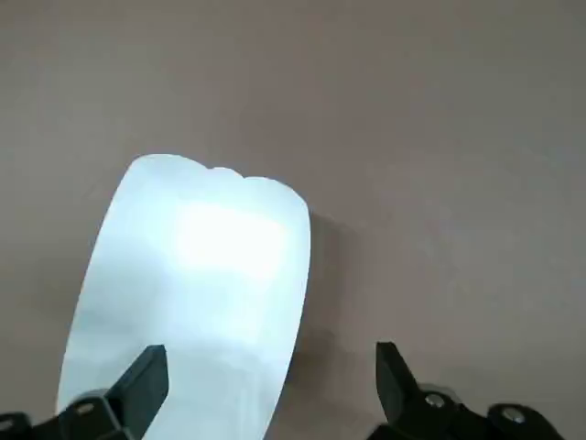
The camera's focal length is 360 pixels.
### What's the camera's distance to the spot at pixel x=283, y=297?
Roughly 18.3 centimetres

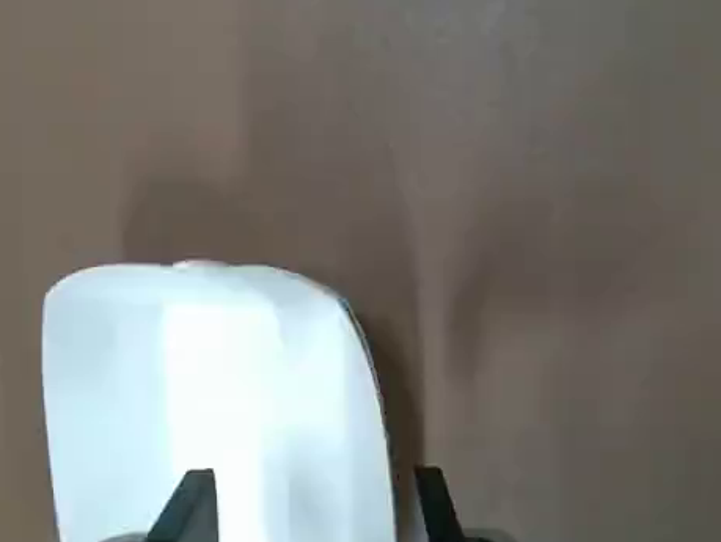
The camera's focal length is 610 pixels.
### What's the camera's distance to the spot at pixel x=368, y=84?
Roughly 18.9 centimetres

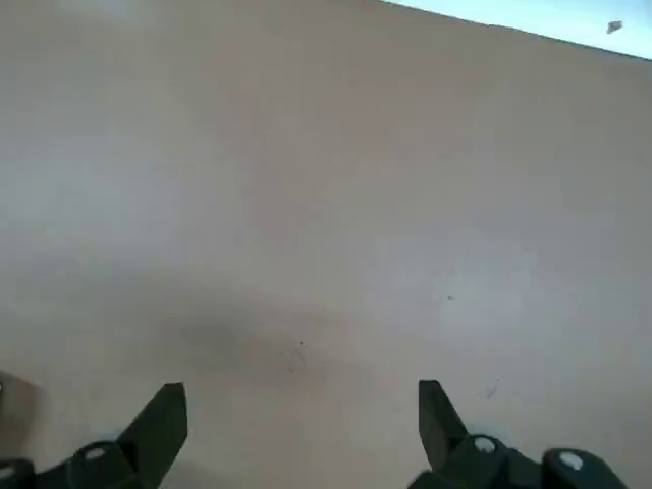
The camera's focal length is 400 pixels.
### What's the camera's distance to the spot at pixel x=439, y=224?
Roughly 40.5 centimetres

